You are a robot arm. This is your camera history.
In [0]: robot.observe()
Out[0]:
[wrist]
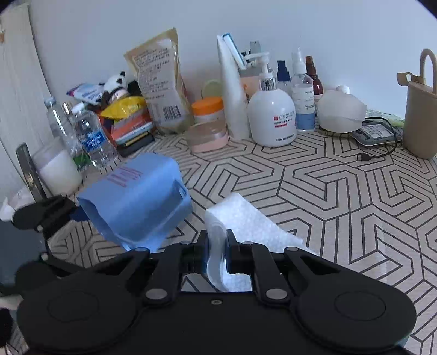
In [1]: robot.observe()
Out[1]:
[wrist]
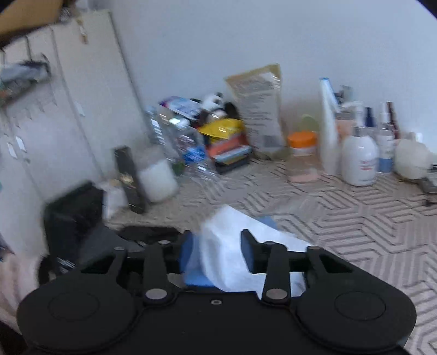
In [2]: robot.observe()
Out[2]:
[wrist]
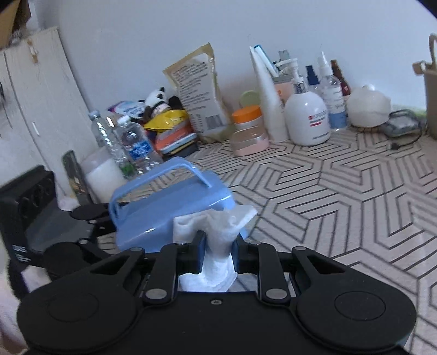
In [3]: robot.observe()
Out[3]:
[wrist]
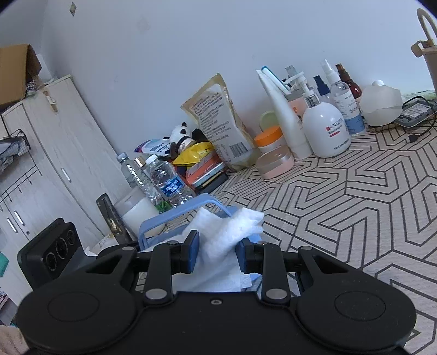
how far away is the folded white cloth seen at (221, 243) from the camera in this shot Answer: Approximately 12.7 cm.
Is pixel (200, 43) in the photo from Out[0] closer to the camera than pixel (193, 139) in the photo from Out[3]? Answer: Yes.
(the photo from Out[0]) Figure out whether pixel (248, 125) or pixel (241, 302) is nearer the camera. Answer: Pixel (241, 302).
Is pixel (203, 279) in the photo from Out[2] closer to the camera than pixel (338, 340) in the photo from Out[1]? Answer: No.
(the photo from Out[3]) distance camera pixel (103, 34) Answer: Approximately 60.9 cm.
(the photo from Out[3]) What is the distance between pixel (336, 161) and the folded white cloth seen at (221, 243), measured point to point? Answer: Approximately 25.4 cm.
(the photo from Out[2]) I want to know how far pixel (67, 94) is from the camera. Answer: Approximately 81.2 cm.
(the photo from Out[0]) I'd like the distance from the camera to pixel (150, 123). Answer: Approximately 44.6 cm.
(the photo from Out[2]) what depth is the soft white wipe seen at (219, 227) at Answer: Approximately 12.6 cm.
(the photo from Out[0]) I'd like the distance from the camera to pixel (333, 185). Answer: Approximately 21.3 cm.
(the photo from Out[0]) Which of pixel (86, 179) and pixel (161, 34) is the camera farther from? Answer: Pixel (86, 179).
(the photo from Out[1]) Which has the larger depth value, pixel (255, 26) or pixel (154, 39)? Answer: Pixel (154, 39).
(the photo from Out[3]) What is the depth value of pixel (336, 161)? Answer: Approximately 28.0 cm.
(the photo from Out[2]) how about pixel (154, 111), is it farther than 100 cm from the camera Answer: No.
